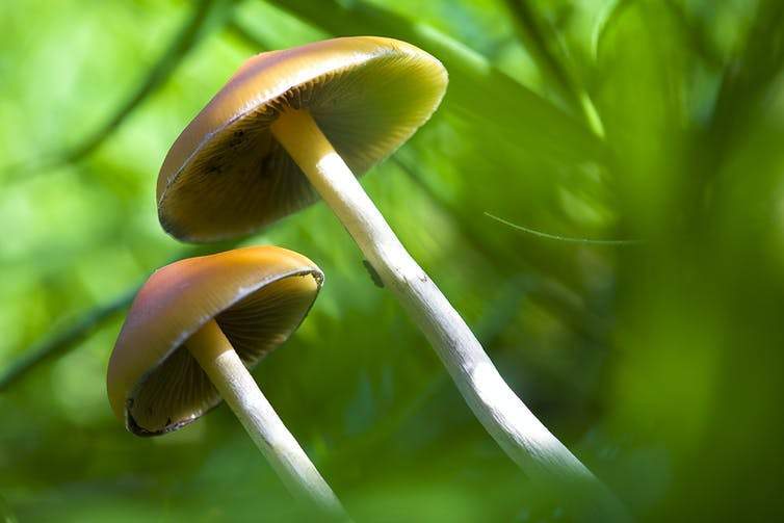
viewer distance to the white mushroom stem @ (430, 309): 168 mm.
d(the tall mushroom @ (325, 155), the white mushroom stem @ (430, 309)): 25 mm.
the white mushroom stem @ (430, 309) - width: 5 mm.
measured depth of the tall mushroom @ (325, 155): 172 mm.
